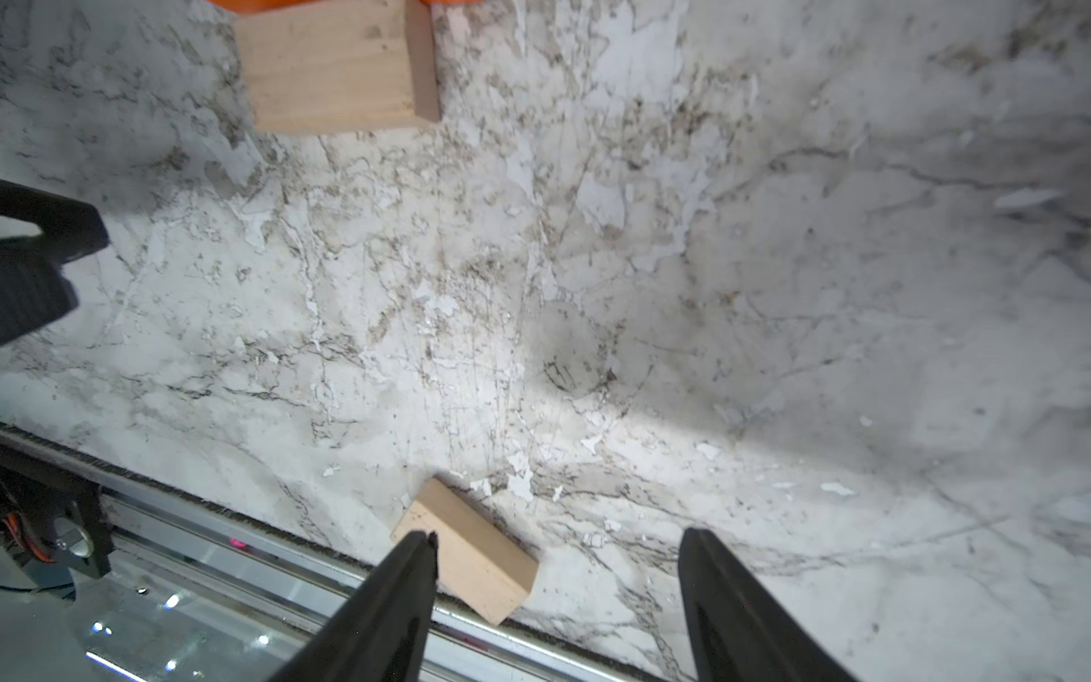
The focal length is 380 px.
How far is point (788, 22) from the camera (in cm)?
9.2
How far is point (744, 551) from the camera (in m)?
0.137
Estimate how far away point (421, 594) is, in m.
0.095
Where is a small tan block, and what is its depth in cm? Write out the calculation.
Location: (486, 569)
Opposite edges: (410, 507), (522, 601)
Size in pixels = sqrt((522 - 410)^2 + (601 - 507)^2) = 146 px
Real size ≈ 5.7 cm
Depth = focal length * real size / size in pixels = 380 * 5.7 / 146 = 14.8 cm
